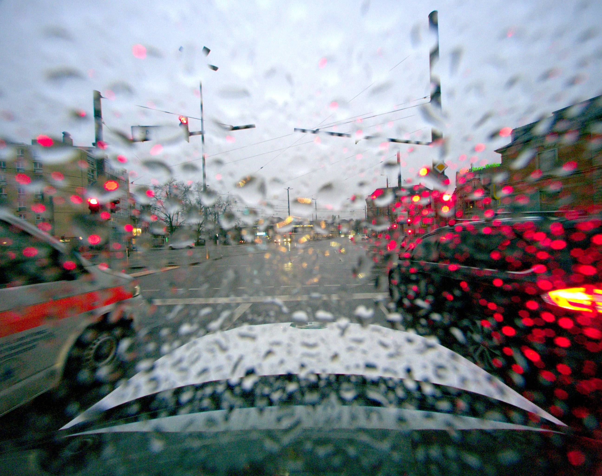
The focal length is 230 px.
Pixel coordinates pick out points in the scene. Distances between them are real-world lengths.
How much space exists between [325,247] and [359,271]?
17394 millimetres

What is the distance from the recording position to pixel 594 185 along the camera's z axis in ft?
67.9

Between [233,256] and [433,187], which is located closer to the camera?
[433,187]

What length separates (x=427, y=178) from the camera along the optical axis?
970 centimetres

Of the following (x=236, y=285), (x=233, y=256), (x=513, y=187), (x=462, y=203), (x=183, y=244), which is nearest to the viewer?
(x=236, y=285)

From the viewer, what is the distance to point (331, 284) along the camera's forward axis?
7276 mm

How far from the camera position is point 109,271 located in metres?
2.55

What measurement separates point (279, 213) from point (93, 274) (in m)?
54.9

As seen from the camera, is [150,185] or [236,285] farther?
[150,185]

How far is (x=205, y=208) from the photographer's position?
1614cm

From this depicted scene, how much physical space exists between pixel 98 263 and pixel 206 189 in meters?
15.4

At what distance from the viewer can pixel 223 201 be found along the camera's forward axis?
8000cm

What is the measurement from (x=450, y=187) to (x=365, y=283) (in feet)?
19.0

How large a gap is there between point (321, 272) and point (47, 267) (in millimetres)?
8206

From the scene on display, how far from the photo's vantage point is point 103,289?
8.06 ft

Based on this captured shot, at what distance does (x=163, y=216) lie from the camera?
9.87 m

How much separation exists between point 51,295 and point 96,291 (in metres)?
0.41

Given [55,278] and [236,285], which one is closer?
[55,278]

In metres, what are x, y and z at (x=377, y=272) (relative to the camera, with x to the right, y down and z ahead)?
(3.00, 1.48, 9.35)

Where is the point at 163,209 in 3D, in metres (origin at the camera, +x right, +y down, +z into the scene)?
(-6.26, -1.16, 9.95)

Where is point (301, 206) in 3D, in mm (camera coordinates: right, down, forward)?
(-929, -7448, 57109)

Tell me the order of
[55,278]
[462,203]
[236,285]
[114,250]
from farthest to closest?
[462,203] → [236,285] → [114,250] → [55,278]

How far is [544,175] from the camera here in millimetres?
24144
